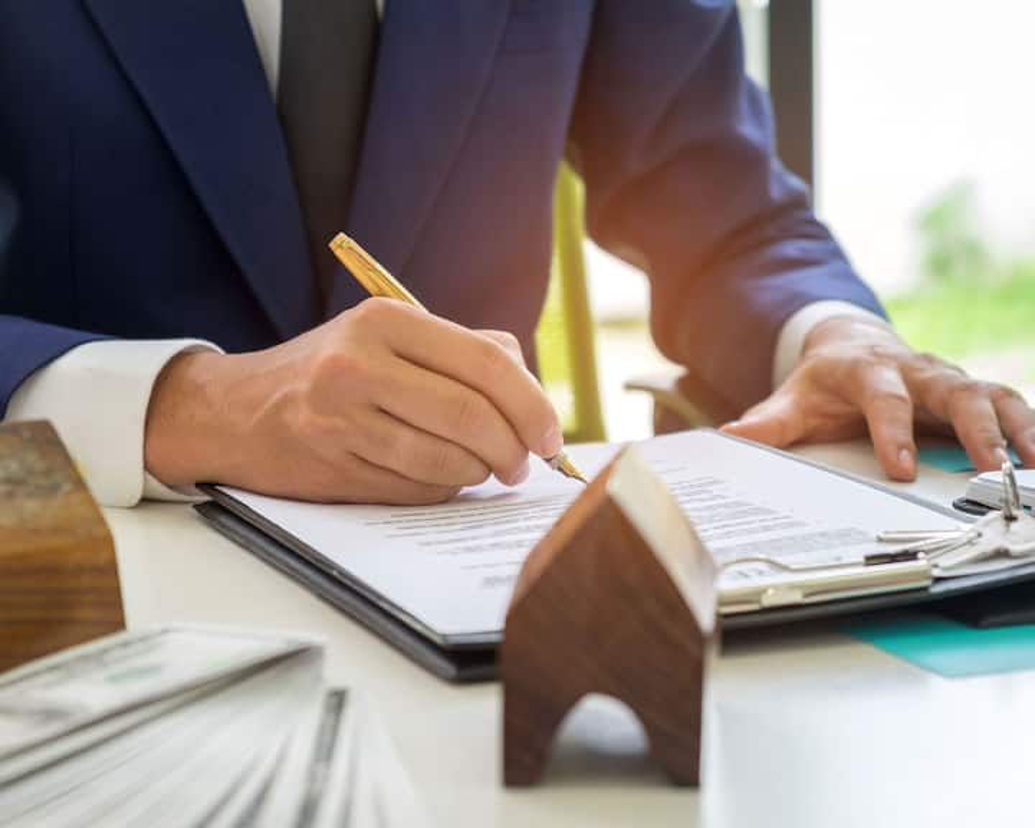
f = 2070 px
**how long is the wooden block located at (610, 624)
(in millimeters) Number only.**
93

**Looking at the wooden block located at (610, 624), how wide is it, in millimeters? Number only.**
56

**Can you tell how far the document is from the camera, in millimeters? Number only.**
757

